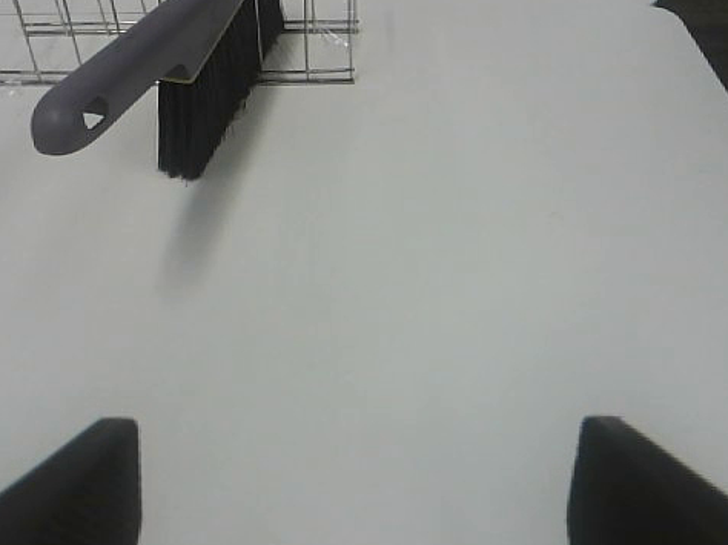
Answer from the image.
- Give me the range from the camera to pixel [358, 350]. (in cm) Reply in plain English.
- Seen from the camera, pixel [358, 350] lies at a depth of 43.8 cm.
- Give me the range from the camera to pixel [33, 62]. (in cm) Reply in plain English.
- Seen from the camera, pixel [33, 62] lies at a depth of 64.9 cm.
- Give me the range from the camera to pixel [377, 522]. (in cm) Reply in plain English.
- Seen from the camera, pixel [377, 522] lies at a depth of 36.9 cm.
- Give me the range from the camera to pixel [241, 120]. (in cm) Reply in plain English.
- Seen from the camera, pixel [241, 120] lies at a depth of 59.2 cm.
